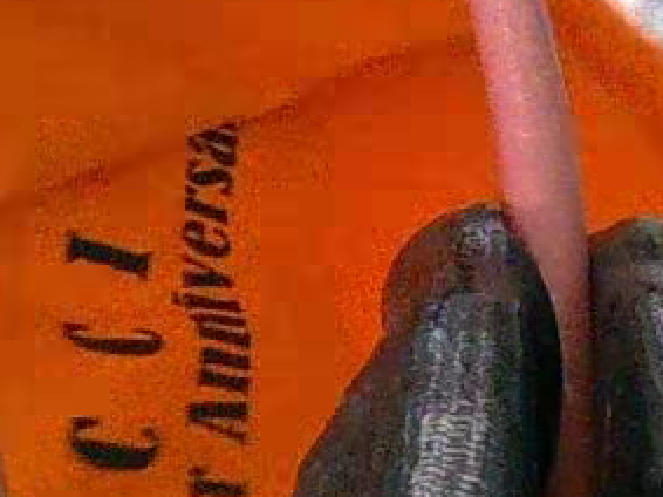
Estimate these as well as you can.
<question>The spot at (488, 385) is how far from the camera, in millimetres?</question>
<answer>66 mm</answer>
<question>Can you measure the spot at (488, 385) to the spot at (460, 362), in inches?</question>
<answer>0.1 in</answer>
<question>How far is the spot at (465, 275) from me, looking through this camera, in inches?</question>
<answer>3.0 in</answer>
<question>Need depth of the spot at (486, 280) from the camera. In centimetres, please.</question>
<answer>7.5 cm</answer>
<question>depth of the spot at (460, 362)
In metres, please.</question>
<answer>0.067 m</answer>
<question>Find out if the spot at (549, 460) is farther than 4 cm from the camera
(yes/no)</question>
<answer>yes</answer>
